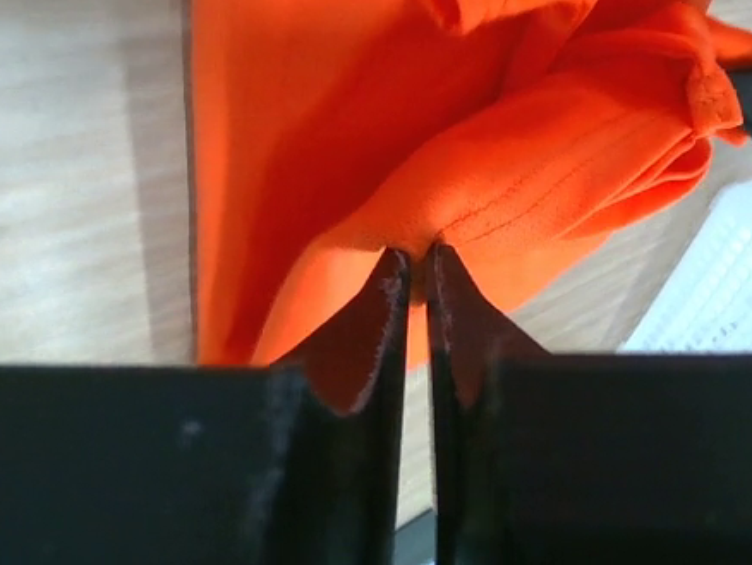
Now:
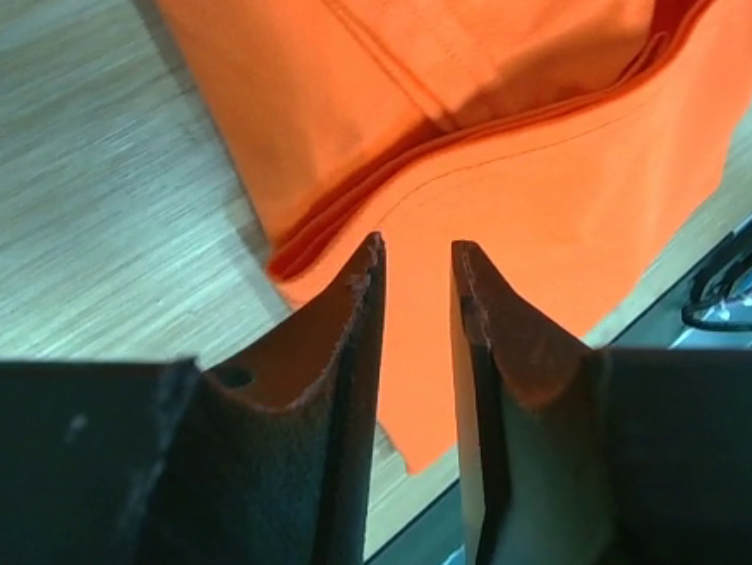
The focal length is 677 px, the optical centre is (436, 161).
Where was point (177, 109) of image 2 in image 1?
[180, 273]
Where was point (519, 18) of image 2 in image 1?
hidden
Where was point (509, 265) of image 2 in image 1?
hidden
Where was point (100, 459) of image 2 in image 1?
on the gripper
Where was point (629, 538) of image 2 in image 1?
on the gripper
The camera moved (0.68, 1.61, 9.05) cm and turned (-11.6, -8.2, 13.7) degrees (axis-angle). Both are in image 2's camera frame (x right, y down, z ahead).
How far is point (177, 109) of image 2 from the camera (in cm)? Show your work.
Same point in image 1: (180, 273)
Lens distortion: small
With the camera's turn undone = (180, 273) rotated by (11.6, 8.2, -13.7) degrees = (305, 177)
Parallax in x = 305 − 177 = 128 px
Pixels from centre = 305 − 436 = -131 px
Depth = (focal length × move right − pixels from centre × move ahead) ÷ parallax = (677 × 0.68 − (-131) × 9.05) ÷ 128 = (460.36 − (-1185.55)) ÷ 128 = 1645.91 ÷ 128 = 12.9 cm
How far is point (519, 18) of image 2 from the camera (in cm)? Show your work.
Same point in image 1: hidden, so can't triangulate
Depth ≈ 16.5 cm
